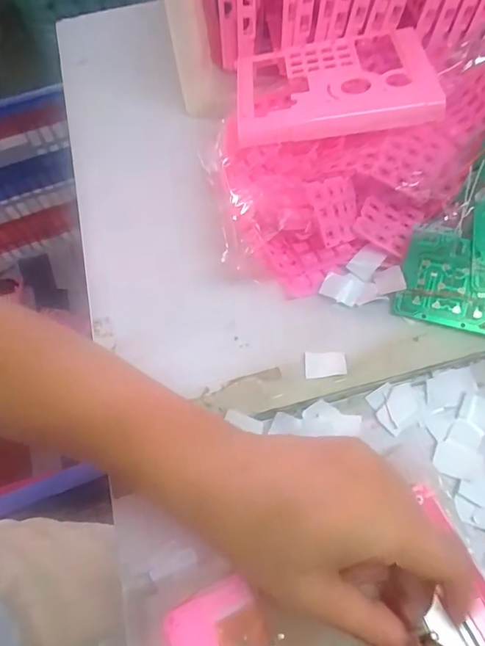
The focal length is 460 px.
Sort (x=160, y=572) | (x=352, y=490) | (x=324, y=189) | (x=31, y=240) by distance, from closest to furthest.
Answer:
(x=352, y=490) < (x=160, y=572) < (x=324, y=189) < (x=31, y=240)

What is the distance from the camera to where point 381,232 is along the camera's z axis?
14.69 inches

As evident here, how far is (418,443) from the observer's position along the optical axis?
0.317 metres

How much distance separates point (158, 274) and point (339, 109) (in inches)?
7.98

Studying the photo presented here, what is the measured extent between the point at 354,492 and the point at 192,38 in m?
0.483

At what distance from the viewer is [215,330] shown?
0.366 meters

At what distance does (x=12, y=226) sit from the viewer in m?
1.172

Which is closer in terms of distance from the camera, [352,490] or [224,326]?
[352,490]

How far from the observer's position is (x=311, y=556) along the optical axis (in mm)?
189

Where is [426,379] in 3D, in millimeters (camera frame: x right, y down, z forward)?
(134, 41, 336)

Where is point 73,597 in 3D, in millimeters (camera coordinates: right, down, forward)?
(-124, 202, 341)

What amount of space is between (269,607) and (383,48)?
1.541 feet

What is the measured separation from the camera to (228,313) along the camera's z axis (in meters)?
0.371

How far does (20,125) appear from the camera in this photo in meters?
0.965

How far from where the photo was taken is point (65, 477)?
0.570 m

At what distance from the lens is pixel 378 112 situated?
366 mm

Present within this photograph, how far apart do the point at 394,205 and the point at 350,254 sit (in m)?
0.060

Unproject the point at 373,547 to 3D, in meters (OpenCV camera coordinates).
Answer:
(0.052, 0.089, 0.182)

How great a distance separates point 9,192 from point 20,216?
0.075 metres

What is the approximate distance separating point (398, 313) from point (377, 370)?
0.169ft

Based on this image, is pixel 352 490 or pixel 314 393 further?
pixel 314 393

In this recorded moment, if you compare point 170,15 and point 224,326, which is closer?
point 224,326

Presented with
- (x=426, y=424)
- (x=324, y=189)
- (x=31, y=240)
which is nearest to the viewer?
(x=426, y=424)
